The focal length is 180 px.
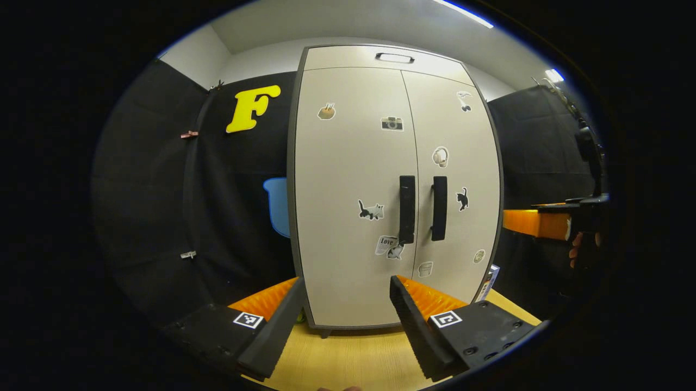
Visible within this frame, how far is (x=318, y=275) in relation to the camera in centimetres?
35.5

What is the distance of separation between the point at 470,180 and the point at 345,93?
14.12 inches

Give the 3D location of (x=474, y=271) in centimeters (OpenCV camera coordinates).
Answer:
(34.1, 22.1, 33.5)

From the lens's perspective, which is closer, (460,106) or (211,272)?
(460,106)

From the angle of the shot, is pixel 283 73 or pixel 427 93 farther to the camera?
pixel 283 73

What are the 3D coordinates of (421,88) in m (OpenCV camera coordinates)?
(0.180, -0.306, 0.315)

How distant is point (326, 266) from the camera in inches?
13.85

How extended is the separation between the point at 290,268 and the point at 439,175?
0.759m

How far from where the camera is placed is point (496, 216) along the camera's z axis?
0.322 metres

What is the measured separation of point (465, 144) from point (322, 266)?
1.492 feet

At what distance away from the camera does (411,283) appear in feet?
0.394

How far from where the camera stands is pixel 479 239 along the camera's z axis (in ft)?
1.077

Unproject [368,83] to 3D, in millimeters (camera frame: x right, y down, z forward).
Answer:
(51, -306, 320)

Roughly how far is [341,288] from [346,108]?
1.504 feet

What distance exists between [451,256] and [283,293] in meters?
0.376

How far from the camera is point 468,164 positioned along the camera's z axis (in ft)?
1.048

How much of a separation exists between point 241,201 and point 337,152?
61.1 centimetres

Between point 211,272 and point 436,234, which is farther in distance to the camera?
point 211,272

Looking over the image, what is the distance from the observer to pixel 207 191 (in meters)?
0.664

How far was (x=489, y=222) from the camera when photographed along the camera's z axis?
0.324 metres

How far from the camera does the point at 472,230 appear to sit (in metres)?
0.328
